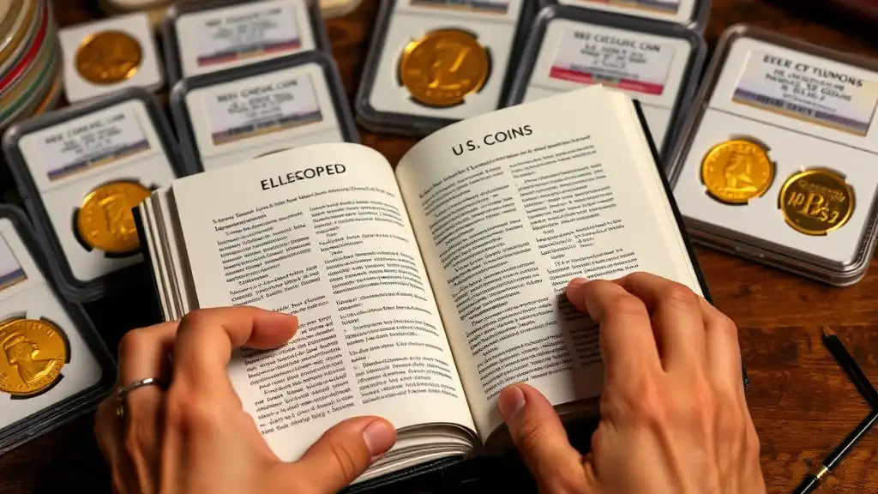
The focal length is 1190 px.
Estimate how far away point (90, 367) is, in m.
0.405
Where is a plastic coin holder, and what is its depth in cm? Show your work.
Position in the image: (260, 111)
Opposite edges: (176, 125), (344, 95)
Apparent size = sqrt((344 - 176)^2 + (125 - 95)^2) = 171 px
Actual size ≈ 6.4 cm
Distance = focal length * actual size / apparent size = 1190 * 6.4 / 171 = 44.5 cm
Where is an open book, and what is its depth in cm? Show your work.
Position in the image: (422, 267)
Opposite edges: (167, 315), (676, 218)
Apparent size = sqrt((676 - 167)^2 + (315 - 218)^2) = 518 px
Actual size ≈ 16.3 cm
Distance = focal length * actual size / apparent size = 1190 * 16.3 / 518 = 37.4 cm
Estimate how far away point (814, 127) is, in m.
0.432
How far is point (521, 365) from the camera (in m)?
0.360
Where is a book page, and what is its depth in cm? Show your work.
Position in the image: (537, 237)
Opposite edges: (484, 436), (576, 92)
Apparent size = sqrt((576 - 484)^2 + (436 - 92)^2) = 356 px
Actual size ≈ 11.4 cm
Distance = focal length * actual size / apparent size = 1190 * 11.4 / 356 = 38.1 cm
